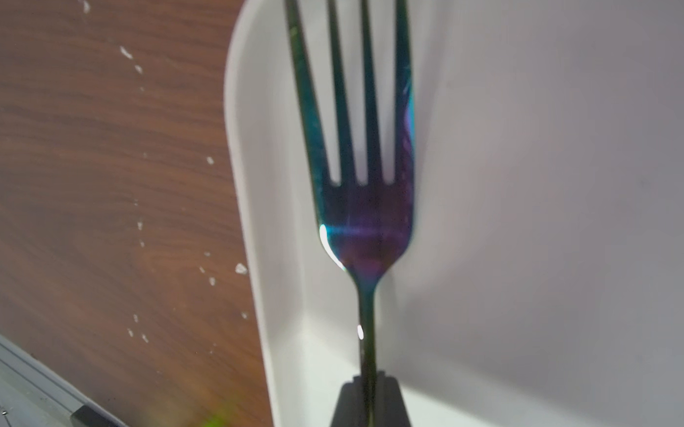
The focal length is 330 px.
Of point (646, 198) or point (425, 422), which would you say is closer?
point (646, 198)

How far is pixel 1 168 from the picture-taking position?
183 millimetres

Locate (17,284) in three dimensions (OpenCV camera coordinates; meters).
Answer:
(-0.228, 0.046, 0.242)

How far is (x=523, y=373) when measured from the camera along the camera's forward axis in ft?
0.266

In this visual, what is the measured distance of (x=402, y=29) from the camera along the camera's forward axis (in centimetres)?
6.4

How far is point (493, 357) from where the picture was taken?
0.083 m

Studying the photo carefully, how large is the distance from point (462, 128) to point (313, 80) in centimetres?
3.4

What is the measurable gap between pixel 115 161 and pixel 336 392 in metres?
0.118

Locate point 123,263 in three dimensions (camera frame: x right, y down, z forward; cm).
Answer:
(-10.3, 2.2, 16.1)

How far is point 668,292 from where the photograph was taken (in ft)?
0.200

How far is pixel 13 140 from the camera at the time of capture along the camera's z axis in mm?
165

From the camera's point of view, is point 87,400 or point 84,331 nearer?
point 84,331

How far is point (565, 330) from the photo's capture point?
0.238ft

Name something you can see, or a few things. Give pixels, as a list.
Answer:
- iridescent green fork (367, 225)

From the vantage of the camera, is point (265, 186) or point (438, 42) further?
point (265, 186)

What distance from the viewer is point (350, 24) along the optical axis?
0.068 meters

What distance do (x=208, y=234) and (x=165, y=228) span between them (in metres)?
0.025

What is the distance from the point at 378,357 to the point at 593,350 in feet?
0.182
